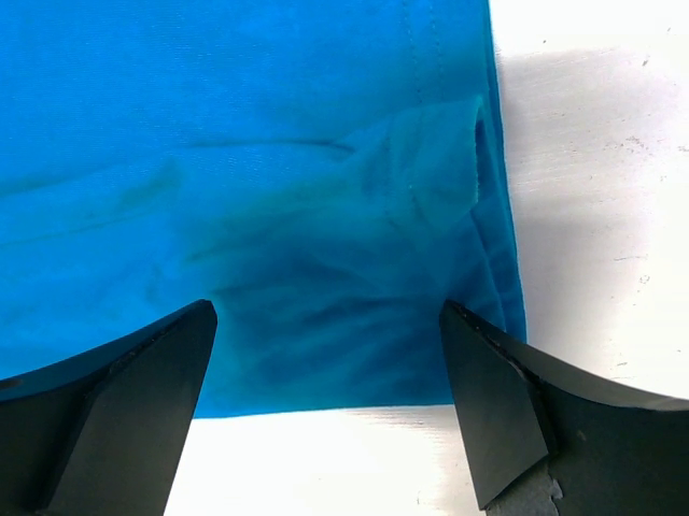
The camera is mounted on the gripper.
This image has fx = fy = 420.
Q1. Note to self: check how much farther the point at (131, 318) is from the camera than the point at (636, 134). [millimetres] No need to be exact.
A1. 63

Q2. From the camera's viewpoint, is the point at (490, 49) closer in than the point at (23, 172)? (Y/N)
A2. Y

Q3. What's the distance to the point at (312, 34) from the camera position (millimetres)? No need to be exact.
A3. 118

